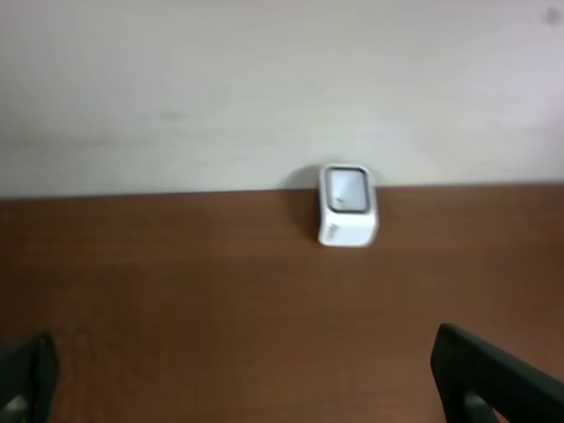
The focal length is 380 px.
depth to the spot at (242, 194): 72.6 centimetres
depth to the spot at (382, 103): 62.9 centimetres
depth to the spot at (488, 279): 67.4 centimetres
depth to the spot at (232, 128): 61.9 centimetres
